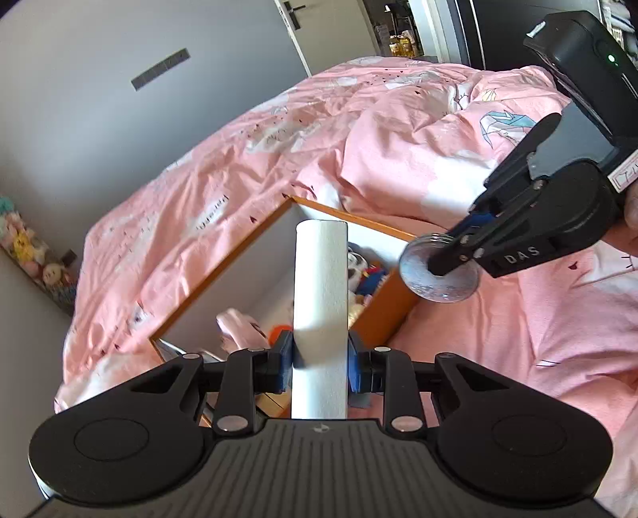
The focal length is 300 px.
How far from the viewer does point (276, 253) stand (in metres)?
0.465

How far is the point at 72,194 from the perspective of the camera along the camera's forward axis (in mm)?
1497

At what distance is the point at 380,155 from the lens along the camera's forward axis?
462 mm

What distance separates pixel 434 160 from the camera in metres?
0.389

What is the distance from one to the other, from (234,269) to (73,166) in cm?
198.0

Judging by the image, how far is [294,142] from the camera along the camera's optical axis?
32.88 inches

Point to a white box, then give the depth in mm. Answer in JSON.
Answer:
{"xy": [320, 315], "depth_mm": 139}

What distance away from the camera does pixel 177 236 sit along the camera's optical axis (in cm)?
70.3

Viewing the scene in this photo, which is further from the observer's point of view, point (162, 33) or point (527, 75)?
point (162, 33)

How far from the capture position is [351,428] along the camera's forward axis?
58 millimetres

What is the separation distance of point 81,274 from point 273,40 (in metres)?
2.004

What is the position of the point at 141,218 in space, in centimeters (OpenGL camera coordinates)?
(-63.8, 17.2, -91.8)

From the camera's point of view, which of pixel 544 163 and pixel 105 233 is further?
pixel 105 233

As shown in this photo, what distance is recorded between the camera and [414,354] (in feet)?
1.101

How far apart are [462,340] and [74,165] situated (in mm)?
2285

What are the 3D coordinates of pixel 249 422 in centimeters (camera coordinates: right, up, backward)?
(-1.6, -3.6, -6.0)

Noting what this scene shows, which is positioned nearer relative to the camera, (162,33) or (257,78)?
(162,33)

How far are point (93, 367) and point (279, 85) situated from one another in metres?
2.190
